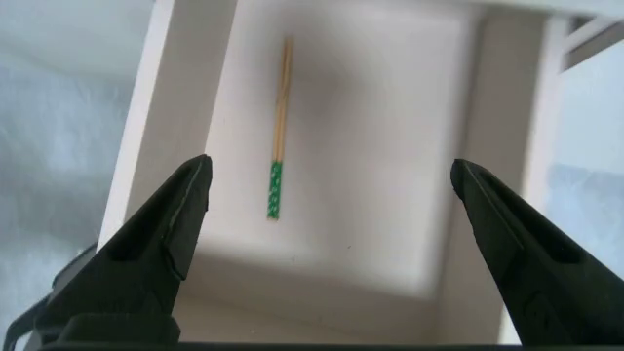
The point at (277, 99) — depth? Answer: Close to 42.1 centimetres.
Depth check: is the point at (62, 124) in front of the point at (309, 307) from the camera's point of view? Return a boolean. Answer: False
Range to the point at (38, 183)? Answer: The point at (38, 183) sits about 79.3 centimetres away.
